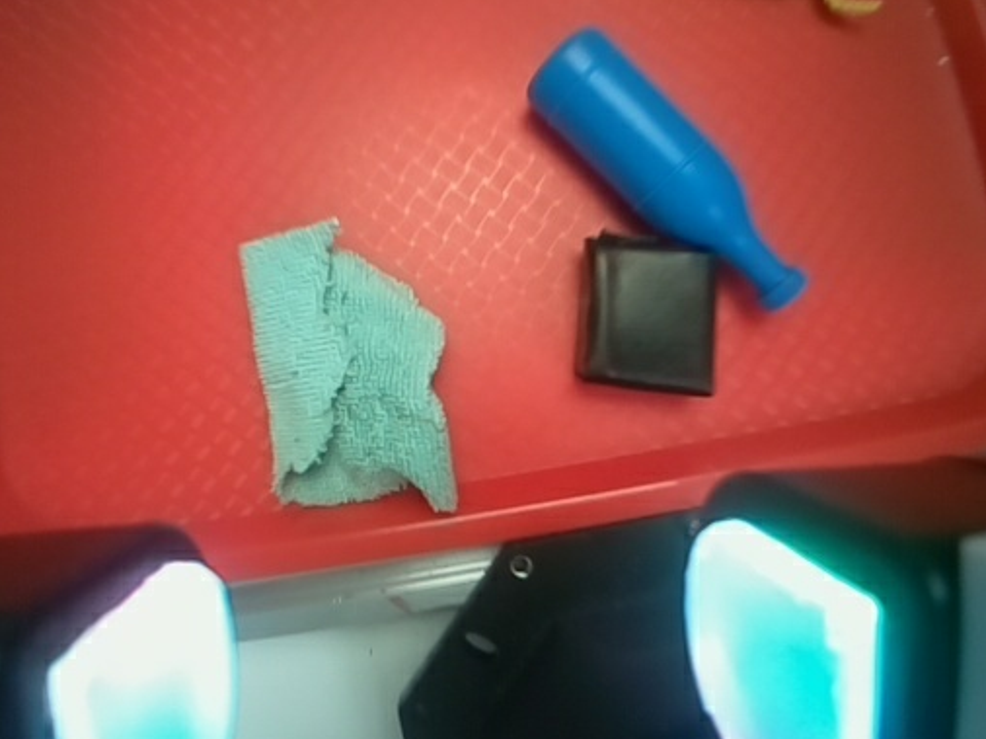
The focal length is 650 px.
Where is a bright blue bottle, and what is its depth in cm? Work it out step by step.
Location: (589, 92)
Edge pixels: (551, 56), (795, 300)
Size in pixels = √((795 - 551)² + (300 - 56)²) = 345 px
Actual size ≈ 11.1 cm
Distance = focal length · actual size / size in pixels = 650 · 11.1 / 345 = 20.9 cm
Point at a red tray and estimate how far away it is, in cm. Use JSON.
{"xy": [178, 63], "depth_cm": 23.4}
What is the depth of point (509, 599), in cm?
20.5
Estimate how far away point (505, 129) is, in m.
0.231
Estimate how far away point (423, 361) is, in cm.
20.6
